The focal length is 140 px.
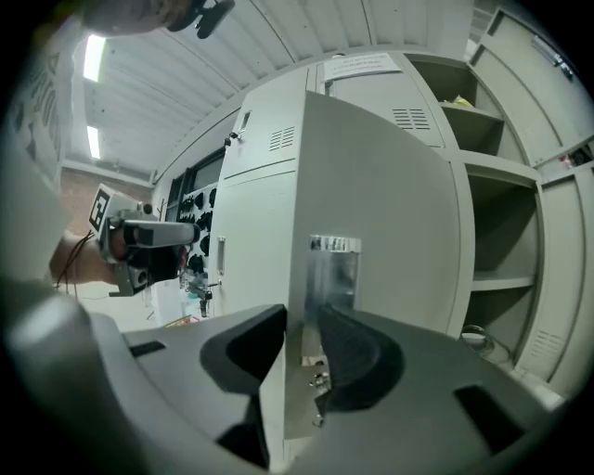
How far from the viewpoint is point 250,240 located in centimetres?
31.1

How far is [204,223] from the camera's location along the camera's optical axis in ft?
5.514

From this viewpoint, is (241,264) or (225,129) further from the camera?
(225,129)

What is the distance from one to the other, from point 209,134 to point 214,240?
2114 millimetres

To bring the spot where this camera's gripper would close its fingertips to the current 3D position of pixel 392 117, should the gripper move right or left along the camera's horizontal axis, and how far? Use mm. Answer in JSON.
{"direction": "right", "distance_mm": 186}

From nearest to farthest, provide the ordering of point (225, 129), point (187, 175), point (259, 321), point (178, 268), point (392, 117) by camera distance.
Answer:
point (259, 321)
point (178, 268)
point (392, 117)
point (225, 129)
point (187, 175)

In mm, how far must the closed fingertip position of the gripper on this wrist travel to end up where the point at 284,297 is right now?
170

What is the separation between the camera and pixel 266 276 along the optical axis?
0.925ft

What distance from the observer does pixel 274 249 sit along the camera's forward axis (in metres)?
0.281

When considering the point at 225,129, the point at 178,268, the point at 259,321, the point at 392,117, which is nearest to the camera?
the point at 259,321

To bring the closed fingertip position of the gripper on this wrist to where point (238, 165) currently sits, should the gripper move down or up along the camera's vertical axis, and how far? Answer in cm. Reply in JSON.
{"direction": "up", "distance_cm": 25.5}

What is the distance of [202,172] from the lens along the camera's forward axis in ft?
7.011

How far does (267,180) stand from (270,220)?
0.319 ft

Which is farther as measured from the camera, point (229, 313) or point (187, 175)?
point (187, 175)

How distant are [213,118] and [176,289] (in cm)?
218.9

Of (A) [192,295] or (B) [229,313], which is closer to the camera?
(B) [229,313]

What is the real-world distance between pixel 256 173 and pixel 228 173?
0.124 metres

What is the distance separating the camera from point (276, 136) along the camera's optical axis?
314mm

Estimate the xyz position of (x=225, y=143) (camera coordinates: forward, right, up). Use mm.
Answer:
(352, -233, 282)

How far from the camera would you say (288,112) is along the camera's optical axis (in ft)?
1.012

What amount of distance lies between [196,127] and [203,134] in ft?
1.120

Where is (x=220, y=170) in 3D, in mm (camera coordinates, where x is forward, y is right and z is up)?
(1836, -1238, 990)

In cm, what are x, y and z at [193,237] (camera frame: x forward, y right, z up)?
(15.2, -13.8, -0.2)

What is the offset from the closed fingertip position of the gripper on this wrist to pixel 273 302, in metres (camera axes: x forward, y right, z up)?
(0.162, -0.052, -0.086)

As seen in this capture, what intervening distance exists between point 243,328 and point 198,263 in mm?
2240

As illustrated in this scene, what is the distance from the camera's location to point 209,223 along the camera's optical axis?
1.629 metres

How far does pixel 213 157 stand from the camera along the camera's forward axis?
1961mm
